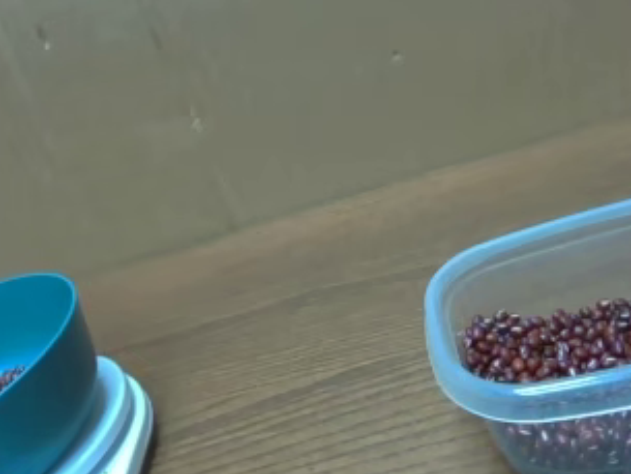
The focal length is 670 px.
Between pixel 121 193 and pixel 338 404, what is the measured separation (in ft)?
1.18

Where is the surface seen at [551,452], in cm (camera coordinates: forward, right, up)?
(26.9, 9.4, -8.6)

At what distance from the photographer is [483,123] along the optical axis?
0.60 meters

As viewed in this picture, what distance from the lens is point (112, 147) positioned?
24.90 inches

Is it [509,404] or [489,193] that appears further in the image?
[489,193]

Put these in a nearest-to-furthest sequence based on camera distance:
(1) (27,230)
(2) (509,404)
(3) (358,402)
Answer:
(2) (509,404)
(3) (358,402)
(1) (27,230)

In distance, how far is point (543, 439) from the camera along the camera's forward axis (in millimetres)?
264

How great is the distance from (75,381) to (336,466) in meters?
0.14

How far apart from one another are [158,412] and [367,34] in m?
0.35

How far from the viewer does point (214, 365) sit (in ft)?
1.53

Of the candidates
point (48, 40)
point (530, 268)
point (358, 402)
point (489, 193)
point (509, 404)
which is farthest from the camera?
point (48, 40)

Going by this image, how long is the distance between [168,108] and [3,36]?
0.16 m

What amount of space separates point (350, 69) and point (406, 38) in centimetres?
5.5

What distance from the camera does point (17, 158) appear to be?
25.31 inches

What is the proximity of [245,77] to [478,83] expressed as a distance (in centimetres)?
20.7

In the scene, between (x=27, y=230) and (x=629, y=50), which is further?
(x=27, y=230)

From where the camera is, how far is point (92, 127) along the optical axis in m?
0.63

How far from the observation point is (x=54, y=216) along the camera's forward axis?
66.6cm

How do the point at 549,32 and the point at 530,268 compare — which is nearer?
the point at 530,268

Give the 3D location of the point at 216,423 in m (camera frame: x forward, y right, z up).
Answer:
(0.411, -0.060, -0.113)

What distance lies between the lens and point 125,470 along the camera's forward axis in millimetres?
368

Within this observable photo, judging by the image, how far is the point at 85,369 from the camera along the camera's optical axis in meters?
0.37

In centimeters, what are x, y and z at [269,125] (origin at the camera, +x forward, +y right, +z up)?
(61.4, -4.2, 10.3)
